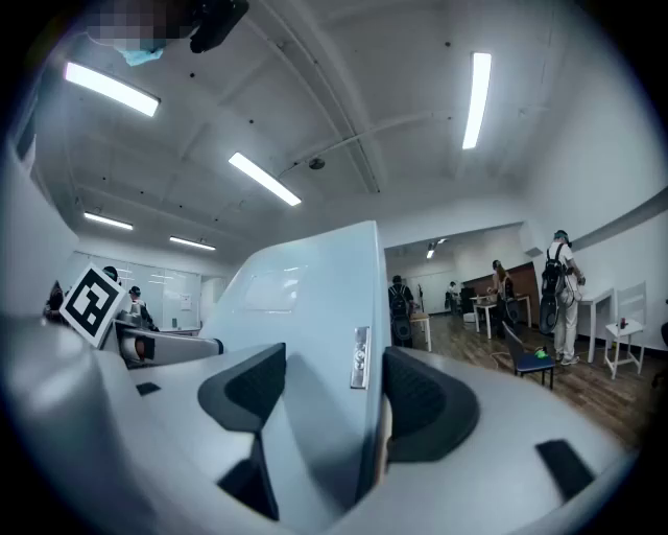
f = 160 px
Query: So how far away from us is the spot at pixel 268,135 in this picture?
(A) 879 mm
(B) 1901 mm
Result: (B)
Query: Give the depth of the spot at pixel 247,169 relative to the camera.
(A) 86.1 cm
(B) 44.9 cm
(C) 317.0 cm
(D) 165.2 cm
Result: (D)
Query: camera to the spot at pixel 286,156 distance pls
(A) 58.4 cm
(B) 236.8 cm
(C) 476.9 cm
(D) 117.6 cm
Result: (B)
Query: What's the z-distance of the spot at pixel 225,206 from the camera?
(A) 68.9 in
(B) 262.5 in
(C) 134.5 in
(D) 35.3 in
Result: (C)
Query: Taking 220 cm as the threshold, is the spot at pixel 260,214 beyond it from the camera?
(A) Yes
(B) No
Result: (A)
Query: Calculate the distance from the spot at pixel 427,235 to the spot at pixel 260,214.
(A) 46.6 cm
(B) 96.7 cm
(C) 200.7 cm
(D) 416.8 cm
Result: (D)
